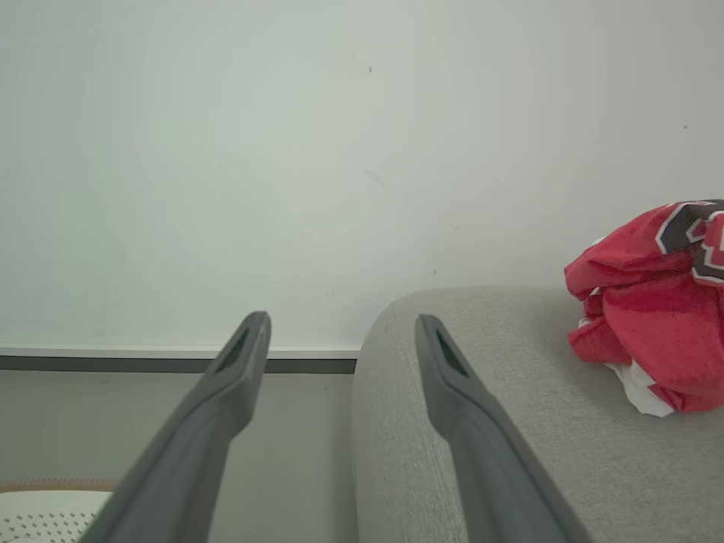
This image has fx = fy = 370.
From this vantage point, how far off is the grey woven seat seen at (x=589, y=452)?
0.244 m
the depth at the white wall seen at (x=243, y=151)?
0.616 m
